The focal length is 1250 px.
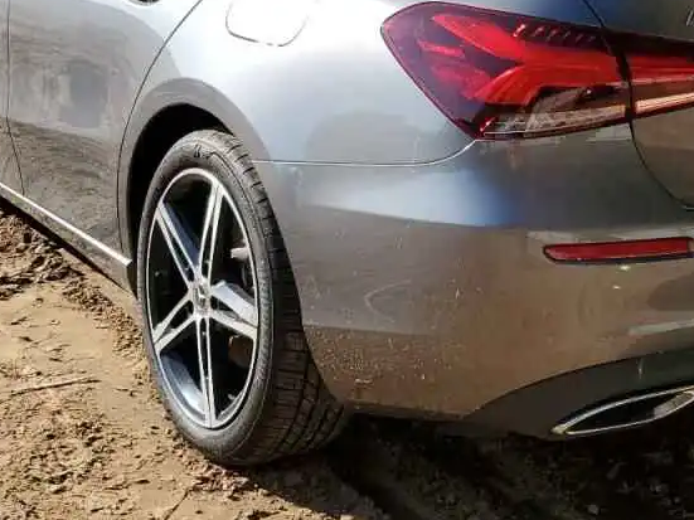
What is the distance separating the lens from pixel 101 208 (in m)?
3.29

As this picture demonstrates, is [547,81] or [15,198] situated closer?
[547,81]

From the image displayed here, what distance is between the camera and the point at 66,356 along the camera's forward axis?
358 centimetres

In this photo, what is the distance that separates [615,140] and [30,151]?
6.81 ft

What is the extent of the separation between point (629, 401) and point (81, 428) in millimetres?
1479

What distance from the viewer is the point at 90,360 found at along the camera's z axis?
3559 mm

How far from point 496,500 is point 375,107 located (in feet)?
3.29

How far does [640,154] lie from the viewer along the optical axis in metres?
2.16

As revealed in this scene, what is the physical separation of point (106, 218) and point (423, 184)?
131 centimetres

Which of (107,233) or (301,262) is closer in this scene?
(301,262)

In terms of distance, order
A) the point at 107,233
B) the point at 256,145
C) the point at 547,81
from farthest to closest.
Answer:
1. the point at 107,233
2. the point at 256,145
3. the point at 547,81

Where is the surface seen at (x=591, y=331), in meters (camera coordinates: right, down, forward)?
(0.43, 0.13, 2.17)

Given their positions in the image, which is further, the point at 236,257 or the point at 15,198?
the point at 15,198

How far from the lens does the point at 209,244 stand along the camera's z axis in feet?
9.21

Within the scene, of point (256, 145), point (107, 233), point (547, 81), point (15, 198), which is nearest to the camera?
point (547, 81)

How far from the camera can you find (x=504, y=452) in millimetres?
3021

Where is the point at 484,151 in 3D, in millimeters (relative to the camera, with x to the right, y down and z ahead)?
(238, -188, 2140)

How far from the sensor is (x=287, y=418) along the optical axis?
8.74 ft

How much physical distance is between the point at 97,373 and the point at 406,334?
1.42 metres

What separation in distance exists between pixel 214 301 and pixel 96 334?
1023 mm

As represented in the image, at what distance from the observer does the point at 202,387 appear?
9.64 ft

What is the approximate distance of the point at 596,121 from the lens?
2.14 m

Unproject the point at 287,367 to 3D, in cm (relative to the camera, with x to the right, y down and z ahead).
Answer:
(-12, 22, 259)
